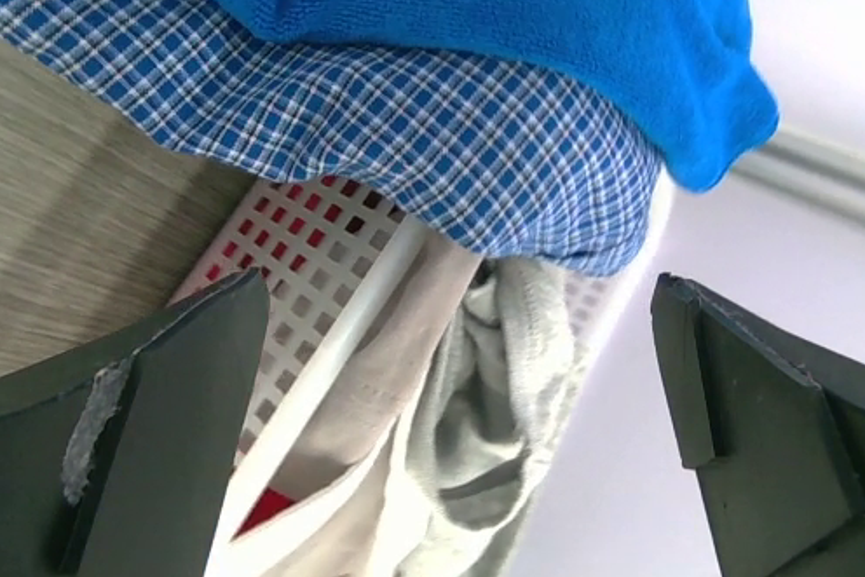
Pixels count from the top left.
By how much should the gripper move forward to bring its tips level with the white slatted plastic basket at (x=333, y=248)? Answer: I'd say 5.3 cm.
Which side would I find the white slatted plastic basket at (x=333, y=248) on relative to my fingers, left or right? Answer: The white slatted plastic basket at (x=333, y=248)? left.
